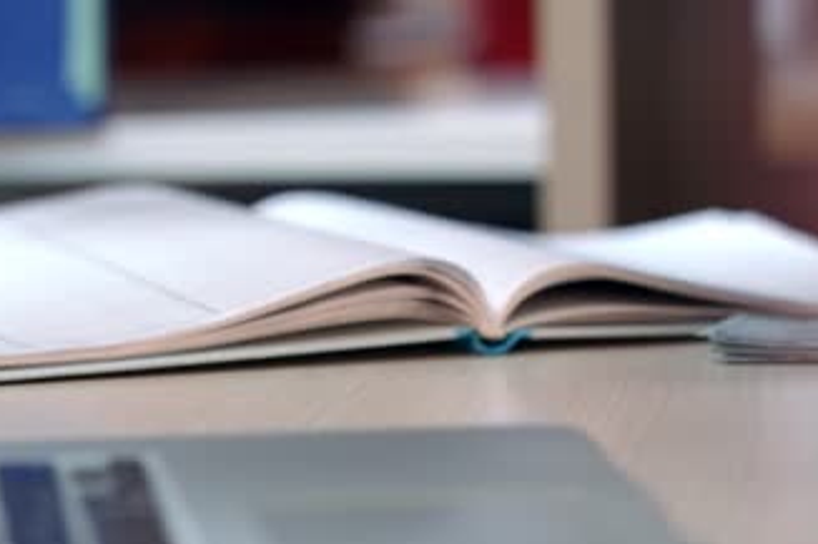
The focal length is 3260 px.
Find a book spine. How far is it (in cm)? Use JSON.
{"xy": [488, 344], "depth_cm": 83.5}
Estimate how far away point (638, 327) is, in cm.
85.1
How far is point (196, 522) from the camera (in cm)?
61.6
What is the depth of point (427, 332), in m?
0.826
